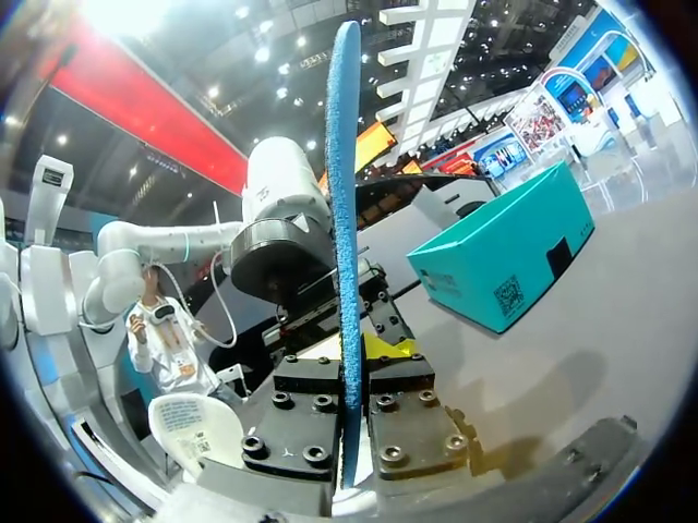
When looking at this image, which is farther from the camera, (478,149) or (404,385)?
(478,149)

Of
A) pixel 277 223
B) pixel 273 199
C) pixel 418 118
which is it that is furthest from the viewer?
pixel 418 118

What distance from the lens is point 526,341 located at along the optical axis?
199 millimetres

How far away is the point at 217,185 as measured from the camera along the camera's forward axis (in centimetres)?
532.6

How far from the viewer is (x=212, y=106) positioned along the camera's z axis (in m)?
3.943

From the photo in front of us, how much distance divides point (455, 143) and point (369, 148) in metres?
3.009

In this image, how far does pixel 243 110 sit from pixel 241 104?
0.641 ft

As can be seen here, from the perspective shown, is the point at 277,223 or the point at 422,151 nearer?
the point at 277,223

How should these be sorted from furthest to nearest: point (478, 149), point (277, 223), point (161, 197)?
point (478, 149), point (161, 197), point (277, 223)

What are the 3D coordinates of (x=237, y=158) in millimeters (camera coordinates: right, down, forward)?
(-3059, -2422, 5178)

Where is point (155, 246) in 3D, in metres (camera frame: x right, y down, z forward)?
(-0.501, -0.010, 0.425)

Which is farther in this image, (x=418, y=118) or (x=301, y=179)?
(x=418, y=118)

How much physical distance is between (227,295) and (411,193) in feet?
8.549

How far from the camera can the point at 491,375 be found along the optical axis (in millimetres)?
193

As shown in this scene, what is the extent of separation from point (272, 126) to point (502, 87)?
27.172 feet

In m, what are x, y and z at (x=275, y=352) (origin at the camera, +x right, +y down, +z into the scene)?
(-0.076, 0.098, 0.198)

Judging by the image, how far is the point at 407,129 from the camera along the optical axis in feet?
21.915

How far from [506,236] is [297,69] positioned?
6201 mm

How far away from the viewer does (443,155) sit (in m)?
6.560

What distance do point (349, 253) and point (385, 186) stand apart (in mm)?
2673

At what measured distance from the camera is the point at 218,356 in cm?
230.6

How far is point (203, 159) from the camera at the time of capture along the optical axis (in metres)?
4.509

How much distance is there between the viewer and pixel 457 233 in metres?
0.616
